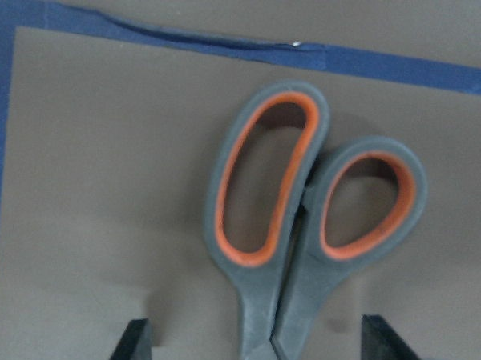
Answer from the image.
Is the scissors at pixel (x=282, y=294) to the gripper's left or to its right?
Looks like right.

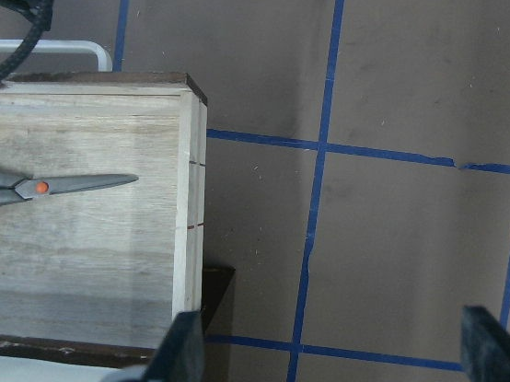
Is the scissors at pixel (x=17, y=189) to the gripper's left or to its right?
Looks like left.

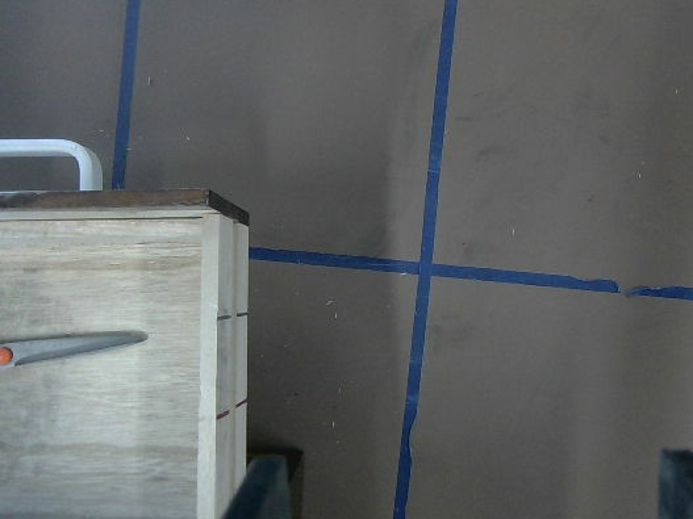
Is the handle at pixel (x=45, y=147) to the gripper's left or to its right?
Looks like left.

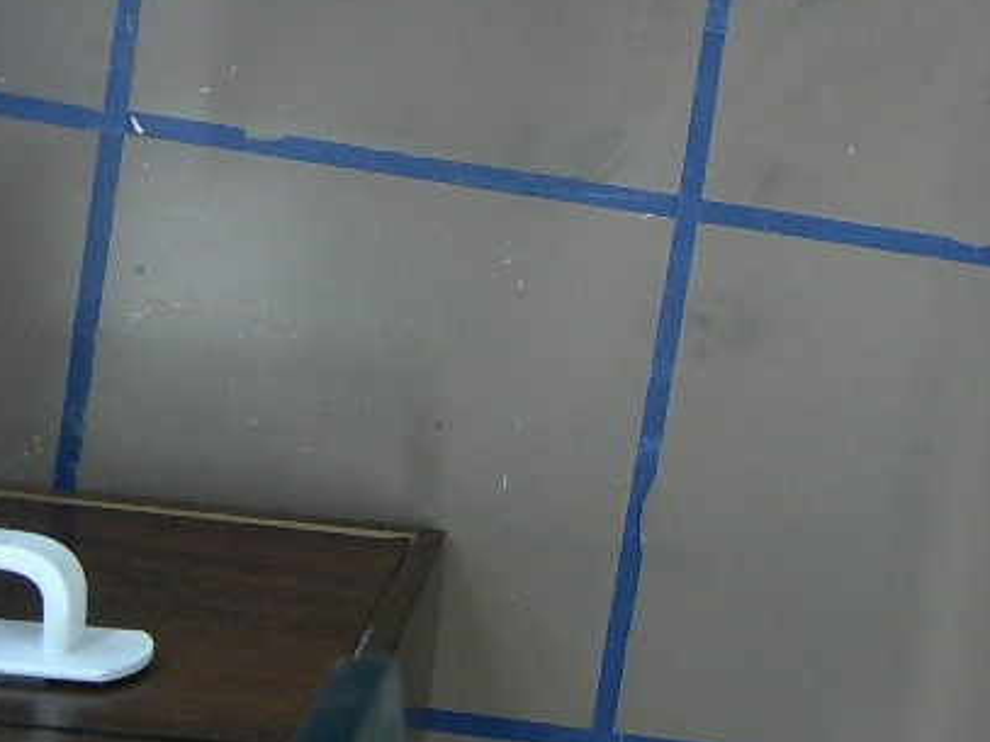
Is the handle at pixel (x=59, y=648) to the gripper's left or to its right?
Looks like left.

